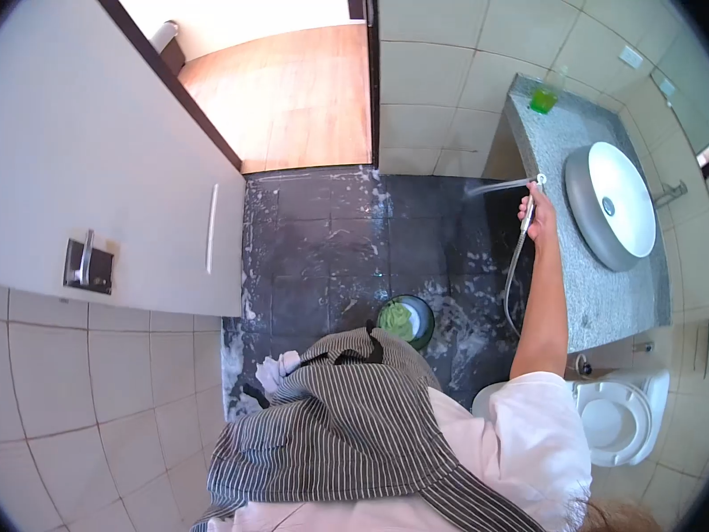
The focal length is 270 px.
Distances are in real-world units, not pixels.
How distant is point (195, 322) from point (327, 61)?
2073mm

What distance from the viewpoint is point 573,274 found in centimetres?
61.0

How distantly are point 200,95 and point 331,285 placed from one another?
217.5 cm

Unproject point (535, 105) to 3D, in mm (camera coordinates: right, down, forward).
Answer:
(678, -593, 717)

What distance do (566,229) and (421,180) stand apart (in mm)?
932

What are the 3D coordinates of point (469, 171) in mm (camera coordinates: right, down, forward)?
(628, -516, 1338)

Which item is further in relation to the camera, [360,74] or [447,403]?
[360,74]

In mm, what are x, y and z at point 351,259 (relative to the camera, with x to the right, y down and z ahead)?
(-16, -31, 1383)

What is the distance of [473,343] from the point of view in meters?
1.293

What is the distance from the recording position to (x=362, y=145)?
1522 mm

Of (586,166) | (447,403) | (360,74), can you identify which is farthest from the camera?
(360,74)

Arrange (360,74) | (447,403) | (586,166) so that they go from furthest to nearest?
(360,74) > (586,166) > (447,403)

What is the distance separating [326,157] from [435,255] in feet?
2.712

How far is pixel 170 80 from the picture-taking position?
714 millimetres

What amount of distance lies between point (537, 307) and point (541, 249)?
12.1 cm

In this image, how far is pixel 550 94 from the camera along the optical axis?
617 mm

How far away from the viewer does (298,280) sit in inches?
53.12

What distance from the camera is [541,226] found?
1.437ft

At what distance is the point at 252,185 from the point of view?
154.4 cm

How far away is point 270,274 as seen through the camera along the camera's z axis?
54.69 inches

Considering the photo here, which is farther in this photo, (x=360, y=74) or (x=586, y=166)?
(x=360, y=74)

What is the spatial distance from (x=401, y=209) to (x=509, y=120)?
0.742 m
